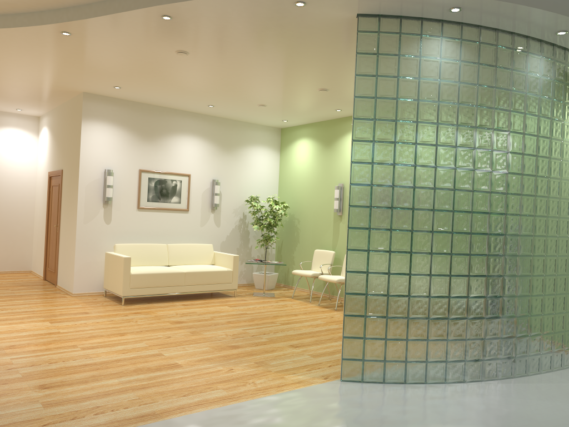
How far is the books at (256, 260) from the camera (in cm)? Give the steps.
Opposite edges: (247, 261), (266, 261)
Real size ≈ 35.6 cm
Size in pixels = 266 - 247 = 19 px
Focal length ≈ 490 px
Depth = focal length * real size / size in pixels = 490 * 35.6 / 19 = 918.1 cm
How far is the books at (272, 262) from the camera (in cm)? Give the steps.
Opposite edges: (262, 262), (282, 262)
Real size ≈ 36.8 cm
Size in pixels = 282 - 262 = 20 px
Depth = focal length * real size / size in pixels = 490 * 36.8 / 20 = 901.6 cm
